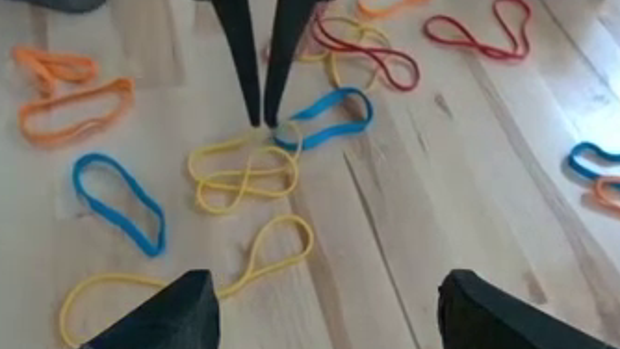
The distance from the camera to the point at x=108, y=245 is 319 millimetres.
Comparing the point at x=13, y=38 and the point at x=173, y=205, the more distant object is the point at x=13, y=38.
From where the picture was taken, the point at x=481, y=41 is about 479 millimetres away.
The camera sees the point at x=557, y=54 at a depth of 485 millimetres.
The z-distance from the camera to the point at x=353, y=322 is 318 millimetres.
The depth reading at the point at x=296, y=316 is 314 millimetres.
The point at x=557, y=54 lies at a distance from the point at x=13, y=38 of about 402 millimetres.
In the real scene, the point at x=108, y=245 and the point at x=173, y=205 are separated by 43 millimetres, point to point.
